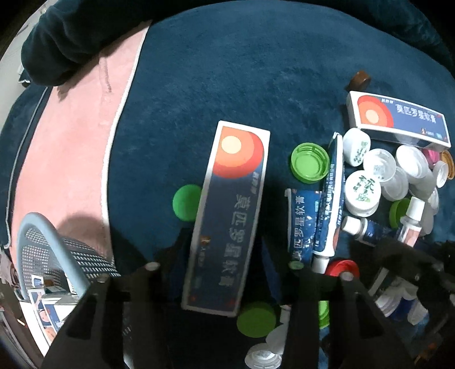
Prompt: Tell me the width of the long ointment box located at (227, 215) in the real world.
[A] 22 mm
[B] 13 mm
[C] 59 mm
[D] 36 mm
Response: D

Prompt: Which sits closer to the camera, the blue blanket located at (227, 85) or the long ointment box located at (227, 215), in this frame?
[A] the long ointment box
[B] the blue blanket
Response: A

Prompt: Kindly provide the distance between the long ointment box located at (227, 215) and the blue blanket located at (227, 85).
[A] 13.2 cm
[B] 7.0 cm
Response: A

